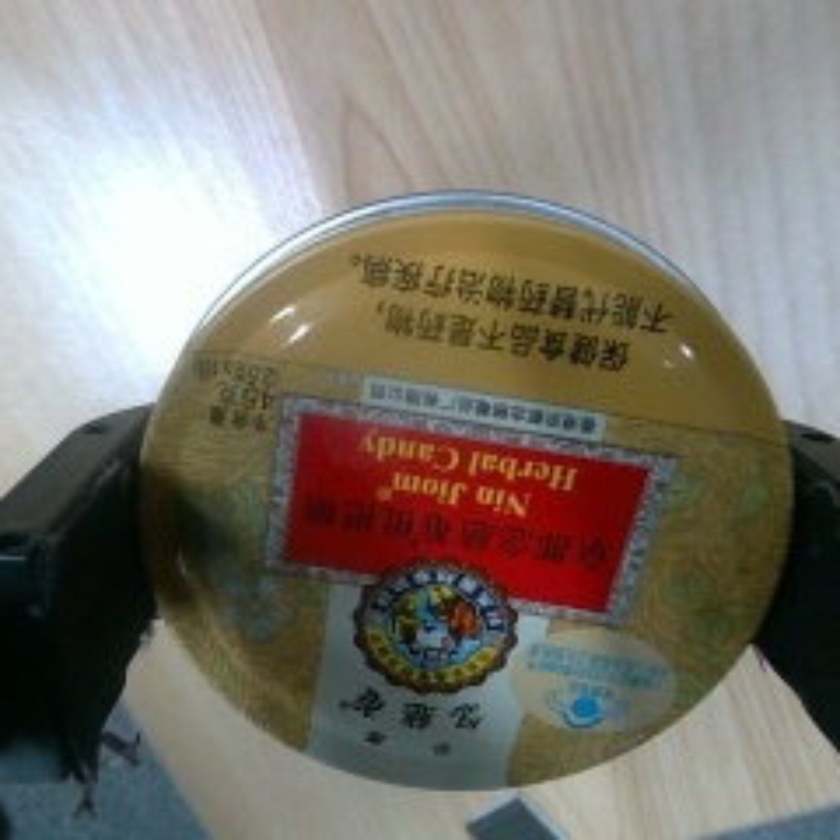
How broad is the round gold candy tin?
Answer:
~0.067 m
the depth at the round gold candy tin?
Answer:
~0.076 m
